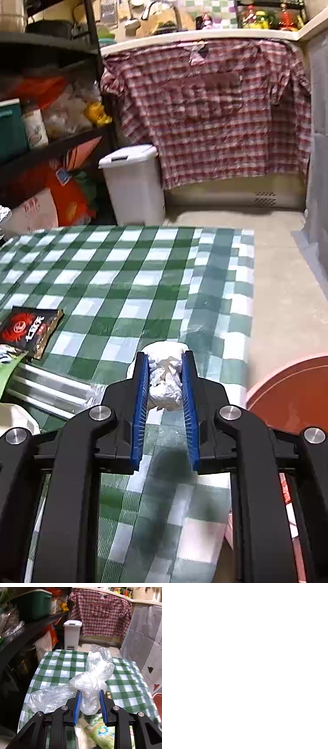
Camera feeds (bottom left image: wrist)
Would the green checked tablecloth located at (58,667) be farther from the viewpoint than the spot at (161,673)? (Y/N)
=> N
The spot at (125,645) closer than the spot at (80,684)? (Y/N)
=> N
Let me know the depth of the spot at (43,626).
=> 0.341 meters
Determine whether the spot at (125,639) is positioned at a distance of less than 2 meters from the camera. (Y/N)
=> Y
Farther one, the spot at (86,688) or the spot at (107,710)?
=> the spot at (86,688)
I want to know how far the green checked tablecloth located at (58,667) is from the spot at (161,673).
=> 0.691 meters
